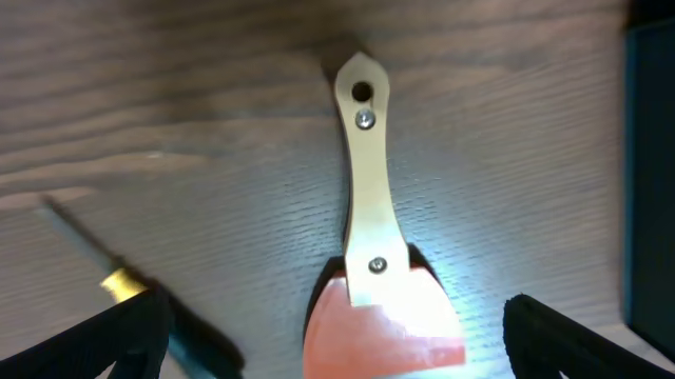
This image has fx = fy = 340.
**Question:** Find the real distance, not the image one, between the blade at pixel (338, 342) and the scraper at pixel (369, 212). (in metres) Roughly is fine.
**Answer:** 0.08 metres

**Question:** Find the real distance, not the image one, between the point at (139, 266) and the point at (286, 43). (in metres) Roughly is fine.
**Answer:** 0.14 metres

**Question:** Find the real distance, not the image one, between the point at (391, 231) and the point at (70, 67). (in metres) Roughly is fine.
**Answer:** 0.17 metres

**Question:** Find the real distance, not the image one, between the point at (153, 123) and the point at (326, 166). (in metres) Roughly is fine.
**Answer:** 0.09 metres

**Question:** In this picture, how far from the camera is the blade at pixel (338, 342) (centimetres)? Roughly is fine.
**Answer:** 19 centimetres

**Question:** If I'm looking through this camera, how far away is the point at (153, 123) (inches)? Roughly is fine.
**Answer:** 7 inches

